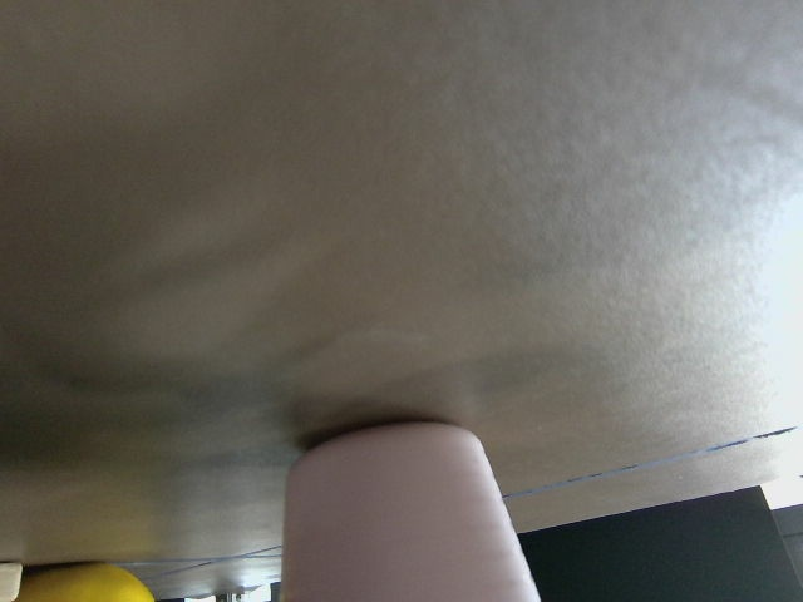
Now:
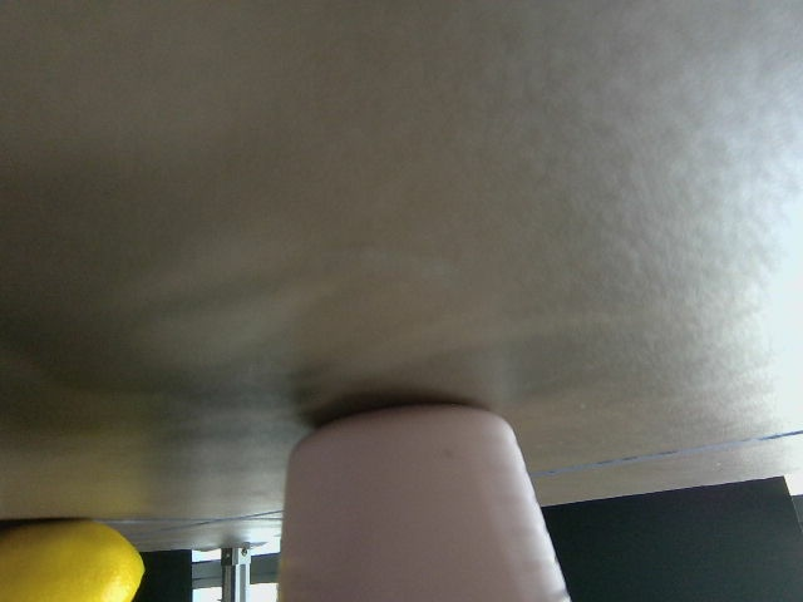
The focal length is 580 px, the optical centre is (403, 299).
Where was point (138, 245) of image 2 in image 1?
[228, 339]
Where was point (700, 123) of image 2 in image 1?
[559, 258]
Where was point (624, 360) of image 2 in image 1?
[561, 390]
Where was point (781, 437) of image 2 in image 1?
[724, 447]
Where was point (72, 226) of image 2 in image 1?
[192, 331]
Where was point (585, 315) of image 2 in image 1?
[522, 361]
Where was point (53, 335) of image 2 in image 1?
[150, 397]
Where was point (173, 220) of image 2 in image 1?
[253, 324]
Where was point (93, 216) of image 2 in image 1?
[206, 325]
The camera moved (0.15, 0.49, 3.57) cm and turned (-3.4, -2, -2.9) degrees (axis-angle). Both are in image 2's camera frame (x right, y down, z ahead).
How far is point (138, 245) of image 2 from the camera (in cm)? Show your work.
Match in image 1: (228, 339)
Lens distortion: small
Corrected for the turn = (228, 339) rotated by (3.4, 2, 2.9) degrees = (249, 296)
Disparity in x = 249 − 138 = 111 px
Pixels from centre = 249 − 403 = -154 px
Depth = (focal length × move right − pixels from centre × move ahead) / disparity = (580 × 0.15 − (-154) × 3.57) / 111 = (87 − (-549.78)) / 111 = 636.78 / 111 = 5.7 cm
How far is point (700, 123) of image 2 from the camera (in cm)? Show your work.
Match in image 1: (559, 258)
Lens distortion: small
Corrected for the turn = (559, 258) rotated by (3.4, 2, 2.9) degrees = (585, 231)
Disparity in x = 585 − 700 = -115 px
Pixels from centre = 585 − 403 = 182 px
Depth = (focal length × move right − pixels from centre × move ahead) / disparity = (580 × 0.15 − 182 × 3.57) / (-115) = (87 − 649.74) / (-115) = -562.74 / (-115) = 4.9 cm
